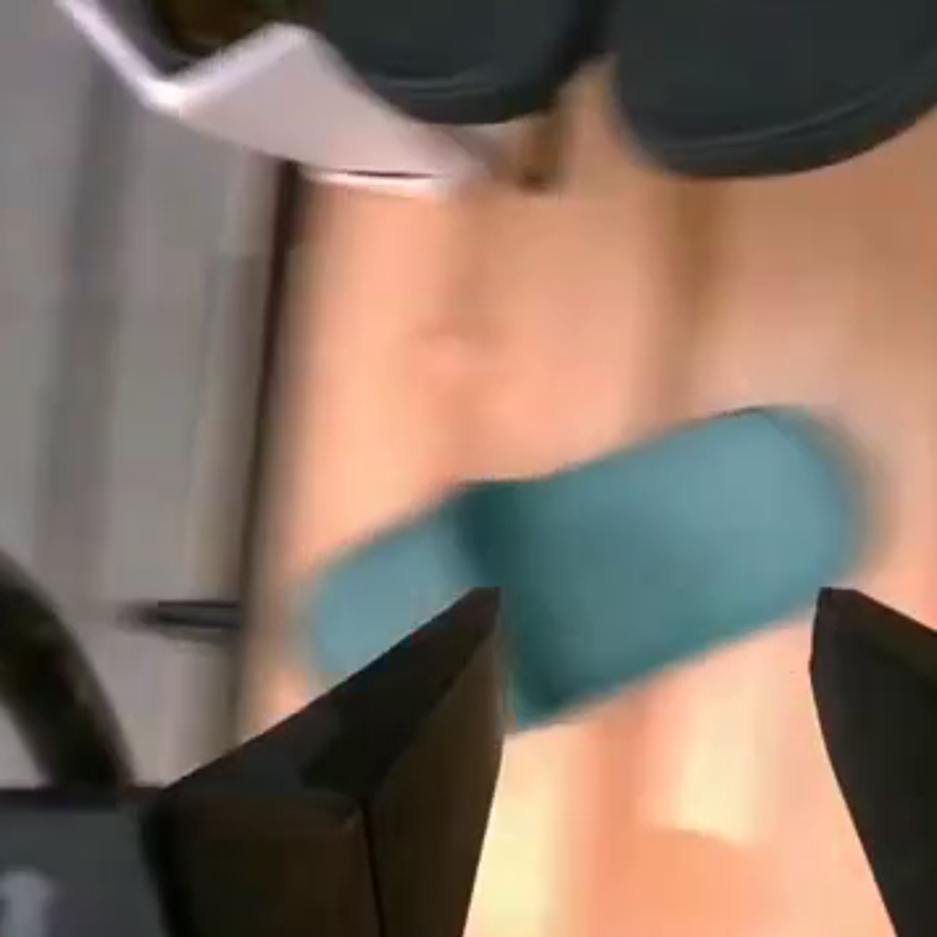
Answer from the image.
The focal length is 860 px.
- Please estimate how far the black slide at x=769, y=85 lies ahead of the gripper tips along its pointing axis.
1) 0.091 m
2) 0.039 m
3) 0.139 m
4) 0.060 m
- 1
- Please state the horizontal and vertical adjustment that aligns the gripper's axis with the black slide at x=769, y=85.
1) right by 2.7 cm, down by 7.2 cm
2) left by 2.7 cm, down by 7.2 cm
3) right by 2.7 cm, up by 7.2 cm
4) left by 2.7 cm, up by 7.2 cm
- 3
